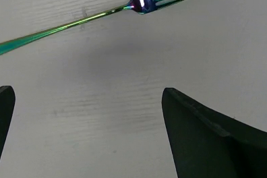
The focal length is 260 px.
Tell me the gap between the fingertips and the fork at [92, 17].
around 124 mm
